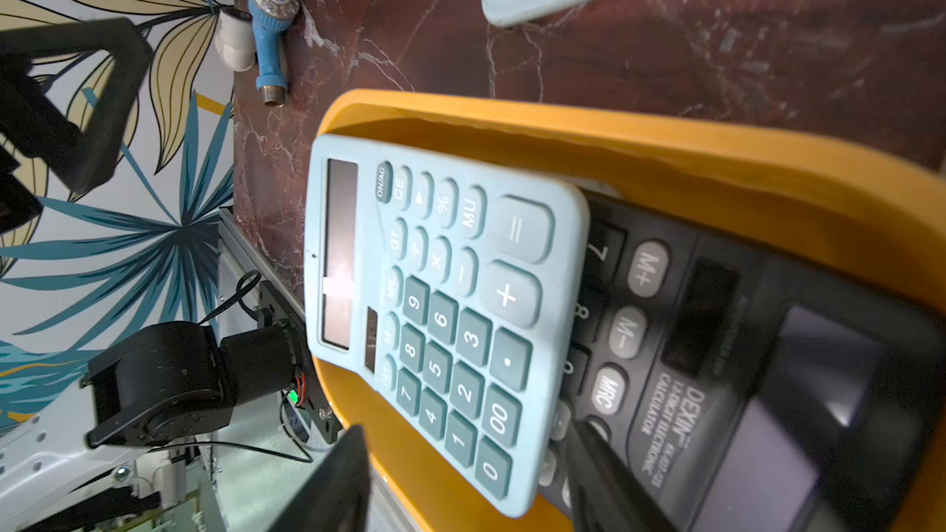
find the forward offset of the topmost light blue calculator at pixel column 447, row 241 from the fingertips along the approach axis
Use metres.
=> Roughly 0.066 m ahead of the tips.
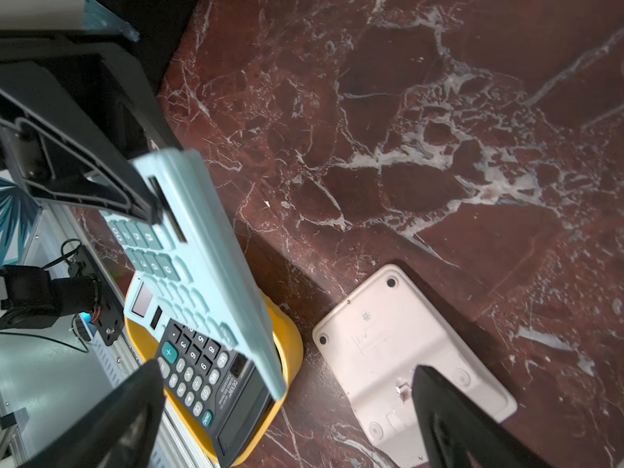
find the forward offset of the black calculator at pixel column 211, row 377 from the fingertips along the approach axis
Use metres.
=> Roughly 0.124 m ahead of the tips.
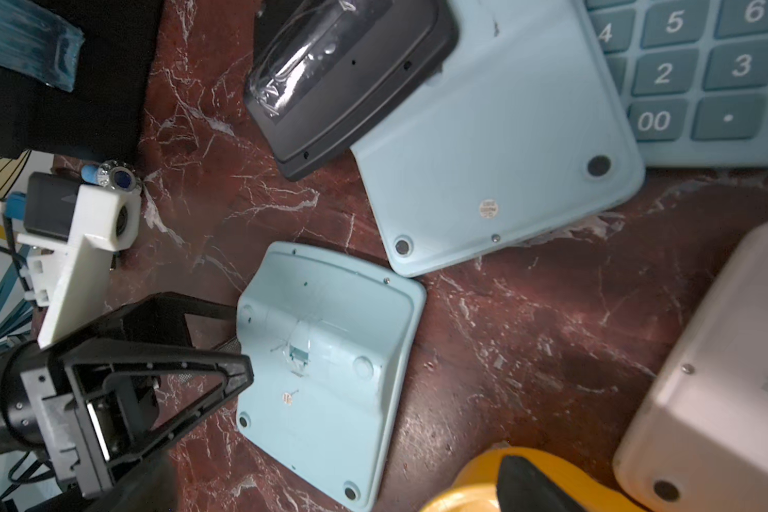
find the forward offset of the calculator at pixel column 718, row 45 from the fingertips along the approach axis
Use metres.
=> Roughly 0.092 m ahead of the tips.
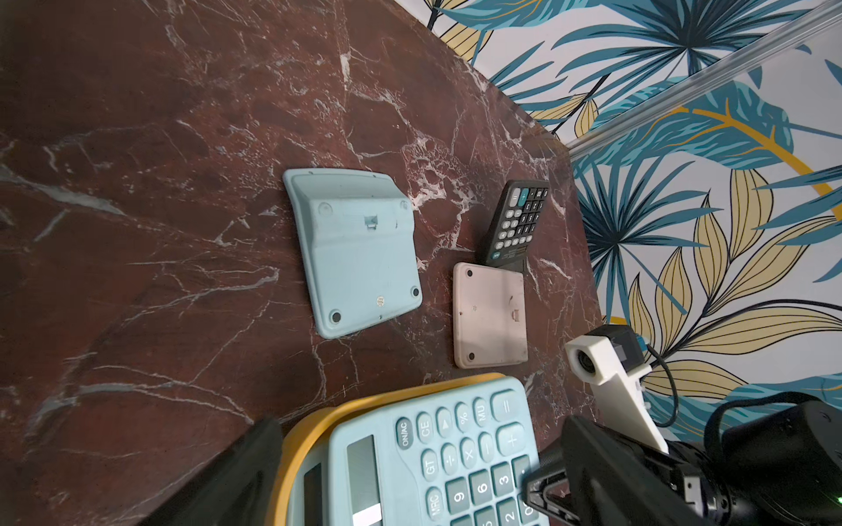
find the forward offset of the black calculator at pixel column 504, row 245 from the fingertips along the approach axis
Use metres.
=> Roughly 0.315 m ahead of the tips.
